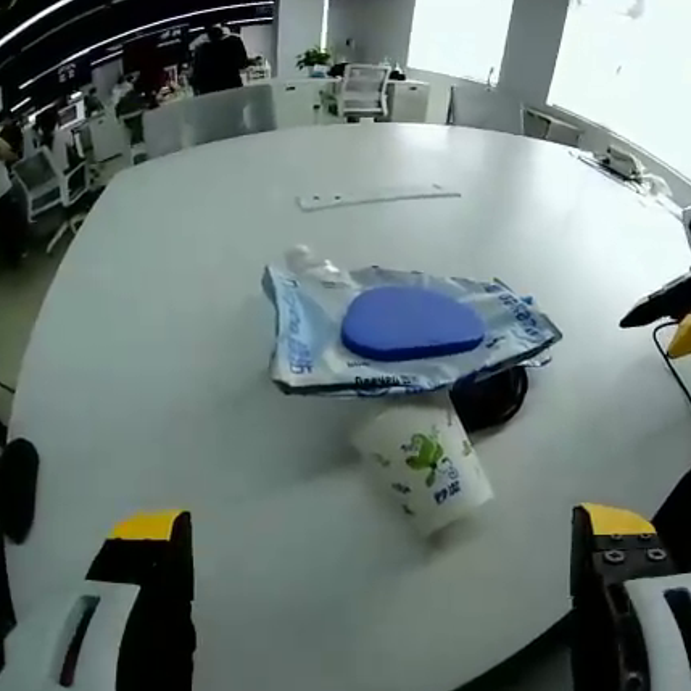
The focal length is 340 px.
Q: If the photo were read like a map with north at the top, which of the white paper cup or the long white strip would be further north?
A: The long white strip
Q: If the camera faces along -z, as in OpenGL, which would have the larger z coordinate, the white paper cup or the long white strip?
A: The white paper cup
Q: If the long white strip and the white paper cup were slid sideways until both sat on one line of sight from the camera, which would block the view of the other, the white paper cup or the long white strip?
A: The white paper cup
